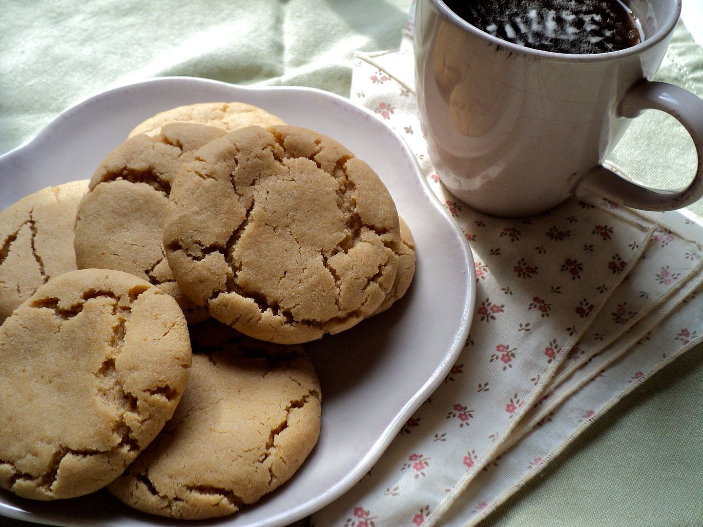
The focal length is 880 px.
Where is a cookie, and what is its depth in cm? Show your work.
Location: (282, 233)
Edges: (170, 195), (396, 271)
Span in pixels = sqrt((396 - 170)**2 + (271 - 195)**2) = 238 px
True span ~ 7.8 cm
Depth = focal length * true span / span in pixels = 880 * 7.8 / 238 = 28.8 cm
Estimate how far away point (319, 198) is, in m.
0.294
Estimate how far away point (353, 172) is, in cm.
30.2
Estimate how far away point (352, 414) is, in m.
0.288
